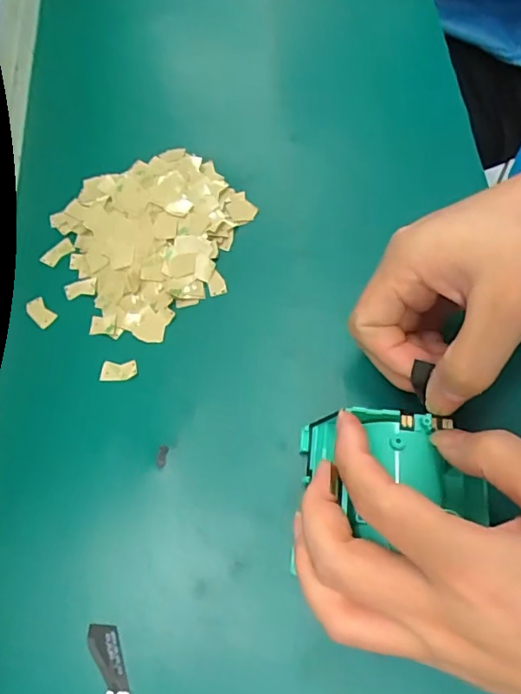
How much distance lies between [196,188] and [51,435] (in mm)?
171

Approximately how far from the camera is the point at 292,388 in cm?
29.3

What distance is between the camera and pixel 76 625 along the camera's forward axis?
25.3 centimetres

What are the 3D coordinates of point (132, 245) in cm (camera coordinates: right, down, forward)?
(-7.7, -6.1, 32.1)

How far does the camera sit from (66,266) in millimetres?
329

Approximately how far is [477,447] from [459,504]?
0.04m

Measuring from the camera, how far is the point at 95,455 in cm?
28.3

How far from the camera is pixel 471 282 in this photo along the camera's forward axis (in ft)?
0.71

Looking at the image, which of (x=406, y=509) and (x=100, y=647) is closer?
(x=406, y=509)

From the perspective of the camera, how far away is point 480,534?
0.612 feet

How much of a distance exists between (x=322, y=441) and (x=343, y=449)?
0.04 meters

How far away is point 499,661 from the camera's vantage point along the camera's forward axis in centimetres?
18.3

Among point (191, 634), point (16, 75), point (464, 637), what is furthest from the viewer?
point (16, 75)

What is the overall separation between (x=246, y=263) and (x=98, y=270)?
89 millimetres

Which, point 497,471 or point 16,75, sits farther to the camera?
point 16,75

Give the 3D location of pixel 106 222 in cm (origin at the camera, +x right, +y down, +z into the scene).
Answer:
(-9.5, -7.6, 32.8)

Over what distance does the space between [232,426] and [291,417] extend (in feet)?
0.10

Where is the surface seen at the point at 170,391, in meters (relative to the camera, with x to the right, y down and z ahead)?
(-0.050, 0.025, 0.293)

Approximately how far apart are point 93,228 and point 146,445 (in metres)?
0.14

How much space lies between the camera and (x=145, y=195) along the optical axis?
13.03 inches

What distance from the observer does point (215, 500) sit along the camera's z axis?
0.27 m

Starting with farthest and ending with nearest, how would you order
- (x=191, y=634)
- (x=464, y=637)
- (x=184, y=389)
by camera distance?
1. (x=184, y=389)
2. (x=191, y=634)
3. (x=464, y=637)

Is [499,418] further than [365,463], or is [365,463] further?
[499,418]
